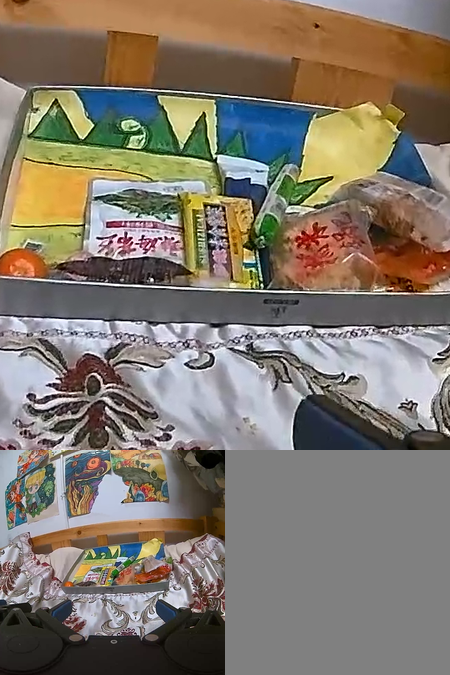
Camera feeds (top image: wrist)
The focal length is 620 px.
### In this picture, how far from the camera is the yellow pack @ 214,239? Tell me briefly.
42.3 centimeters or so.

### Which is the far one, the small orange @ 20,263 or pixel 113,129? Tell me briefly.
Pixel 113,129.

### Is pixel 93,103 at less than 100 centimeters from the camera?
yep

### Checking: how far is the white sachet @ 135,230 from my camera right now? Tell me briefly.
That's 43.0 centimeters.

